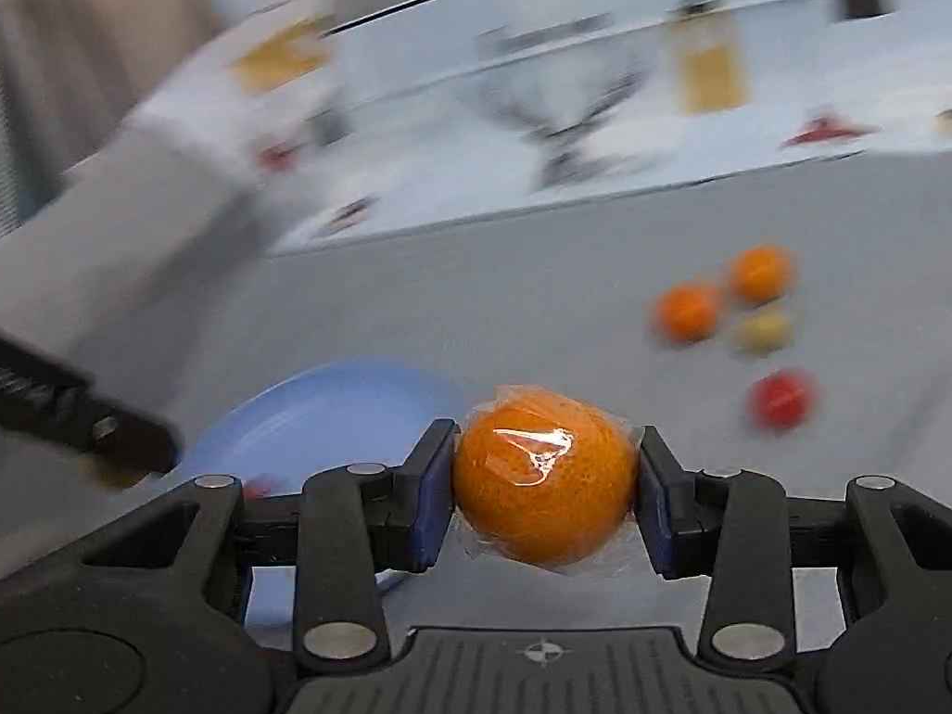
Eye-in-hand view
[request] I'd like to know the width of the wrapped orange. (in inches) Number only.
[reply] 1.2
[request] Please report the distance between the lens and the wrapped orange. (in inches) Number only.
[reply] 4.5
